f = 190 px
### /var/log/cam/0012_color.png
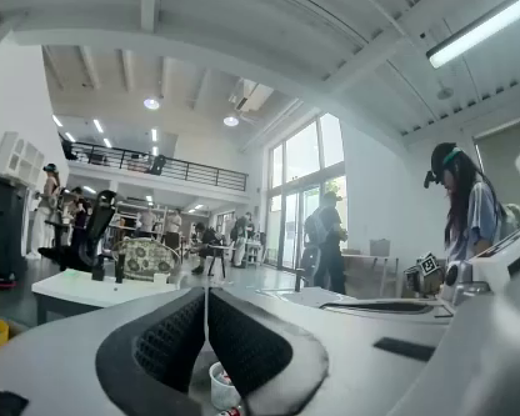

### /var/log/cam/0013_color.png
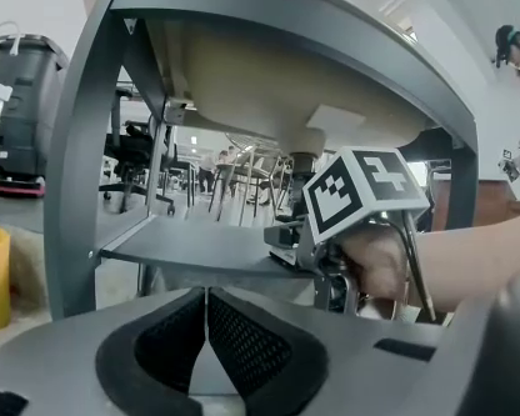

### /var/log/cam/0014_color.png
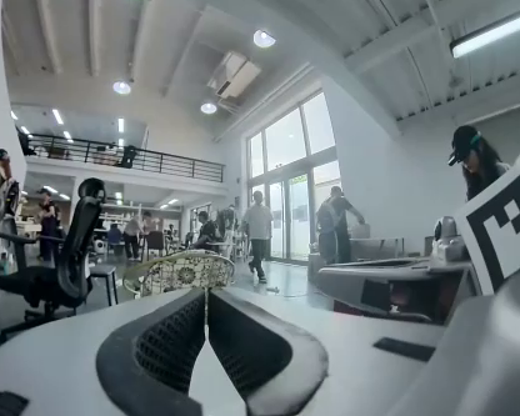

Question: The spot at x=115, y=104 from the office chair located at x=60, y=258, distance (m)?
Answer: 6.04 metres

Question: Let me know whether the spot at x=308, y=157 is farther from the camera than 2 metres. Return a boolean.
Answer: true

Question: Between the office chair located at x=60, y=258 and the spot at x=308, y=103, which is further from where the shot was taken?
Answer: the spot at x=308, y=103

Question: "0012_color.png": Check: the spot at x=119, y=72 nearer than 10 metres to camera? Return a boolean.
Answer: true

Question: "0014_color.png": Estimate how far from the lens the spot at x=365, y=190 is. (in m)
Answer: 3.39 metres

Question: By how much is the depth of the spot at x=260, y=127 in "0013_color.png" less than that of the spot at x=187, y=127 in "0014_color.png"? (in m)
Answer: 5.66 metres

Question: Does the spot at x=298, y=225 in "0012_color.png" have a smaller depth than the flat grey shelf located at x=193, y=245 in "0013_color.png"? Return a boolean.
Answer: false

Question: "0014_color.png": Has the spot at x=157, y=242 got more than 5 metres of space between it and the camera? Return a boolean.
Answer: false

